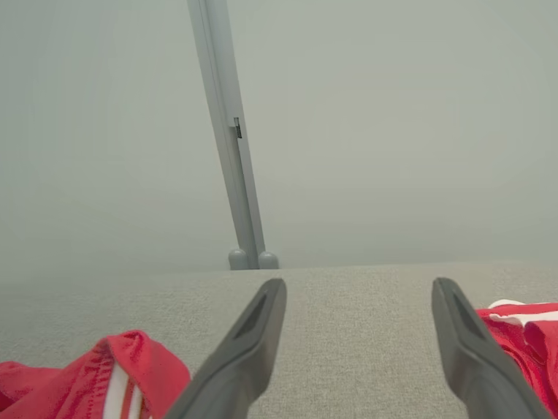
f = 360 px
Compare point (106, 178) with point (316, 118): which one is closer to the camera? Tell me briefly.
Of point (106, 178) and point (316, 118), nearest the camera position is point (316, 118).
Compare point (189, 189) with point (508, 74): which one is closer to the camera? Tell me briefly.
Of point (189, 189) and point (508, 74), nearest the camera position is point (508, 74).
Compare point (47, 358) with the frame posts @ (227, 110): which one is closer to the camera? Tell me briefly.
Of point (47, 358) and the frame posts @ (227, 110), nearest the camera position is point (47, 358).
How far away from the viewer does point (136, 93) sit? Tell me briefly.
The distance between the lens and point (136, 93) is 70.9 centimetres.
